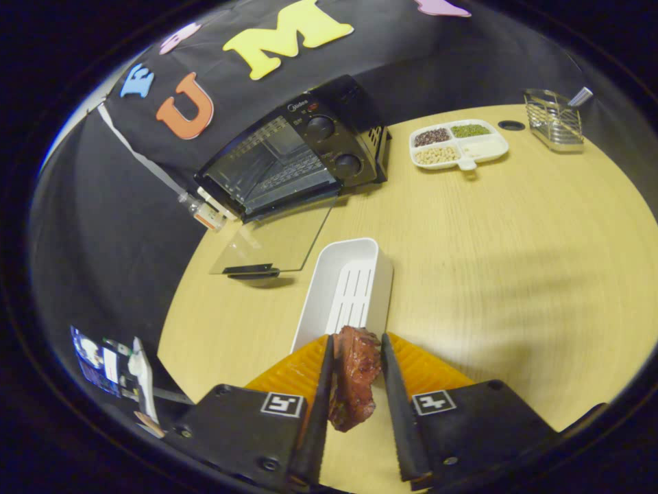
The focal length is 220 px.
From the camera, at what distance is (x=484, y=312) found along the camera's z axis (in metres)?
0.141

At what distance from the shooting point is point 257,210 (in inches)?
18.36

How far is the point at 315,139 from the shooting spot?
0.256 m

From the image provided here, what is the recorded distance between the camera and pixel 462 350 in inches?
5.14

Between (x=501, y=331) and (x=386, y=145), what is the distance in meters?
0.450

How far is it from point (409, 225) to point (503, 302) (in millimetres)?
155

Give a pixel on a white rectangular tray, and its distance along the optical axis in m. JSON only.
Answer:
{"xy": [345, 288], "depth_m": 0.238}

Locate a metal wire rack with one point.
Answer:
(556, 119)

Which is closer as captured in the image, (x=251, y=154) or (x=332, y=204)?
(x=332, y=204)

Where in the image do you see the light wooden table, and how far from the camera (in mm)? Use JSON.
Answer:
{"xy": [530, 274], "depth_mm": 132}

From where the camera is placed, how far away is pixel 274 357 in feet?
0.760

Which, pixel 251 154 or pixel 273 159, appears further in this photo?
pixel 273 159

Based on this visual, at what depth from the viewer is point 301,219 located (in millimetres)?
407

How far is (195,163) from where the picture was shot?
29.85 inches

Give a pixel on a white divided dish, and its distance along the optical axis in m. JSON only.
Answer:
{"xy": [458, 143], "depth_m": 0.278}

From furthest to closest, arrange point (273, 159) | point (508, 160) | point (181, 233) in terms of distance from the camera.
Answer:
point (181, 233) > point (273, 159) > point (508, 160)

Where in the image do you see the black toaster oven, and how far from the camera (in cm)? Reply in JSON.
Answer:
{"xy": [304, 154], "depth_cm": 51.2}

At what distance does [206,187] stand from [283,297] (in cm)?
33.1

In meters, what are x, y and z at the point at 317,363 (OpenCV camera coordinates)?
(-0.009, 0.071, 0.103)

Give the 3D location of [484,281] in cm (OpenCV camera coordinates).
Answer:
(13.7, 3.5, 15.8)

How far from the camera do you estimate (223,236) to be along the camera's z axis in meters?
0.635

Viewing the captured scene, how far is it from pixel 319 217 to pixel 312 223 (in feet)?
0.056
